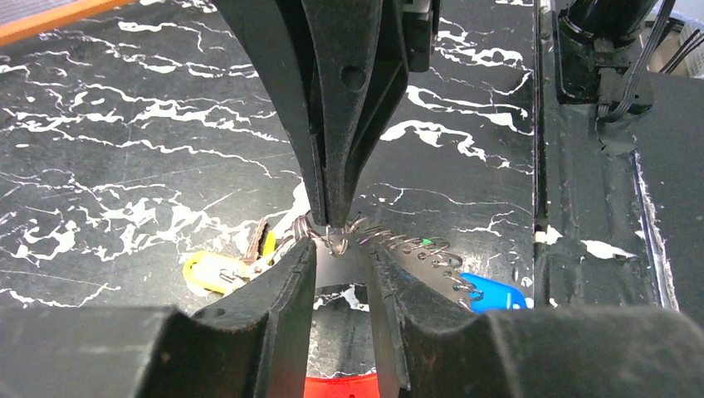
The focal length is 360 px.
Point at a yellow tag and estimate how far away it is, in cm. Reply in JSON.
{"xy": [211, 269], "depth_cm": 22.1}
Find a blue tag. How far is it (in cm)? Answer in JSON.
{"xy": [502, 298], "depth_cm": 20.0}
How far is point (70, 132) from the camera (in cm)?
30.6
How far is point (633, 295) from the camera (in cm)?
21.7
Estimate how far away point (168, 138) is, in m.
0.296
